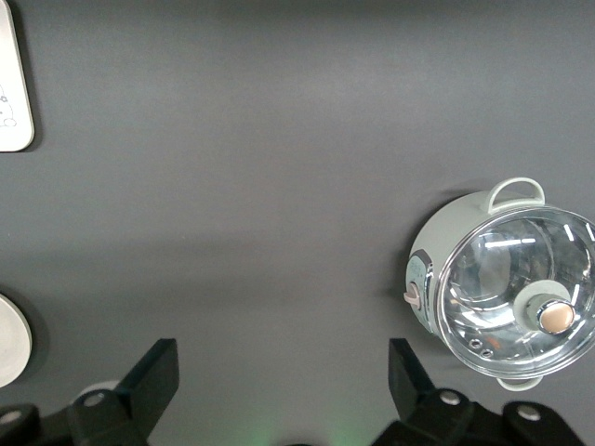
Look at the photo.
The straight-line distance between the surface at (488, 43) and the surface at (102, 47) is 551 millimetres.
Looking at the surface at (143, 258) and the surface at (102, 47), what sits nearer the lens is the surface at (102, 47).
The surface at (376, 211) sits 568 millimetres from the camera.
Along the camera's viewing axis, the surface at (113, 109) is 528 millimetres out.
Looking through the camera, the surface at (488, 43) is about 510 millimetres away.
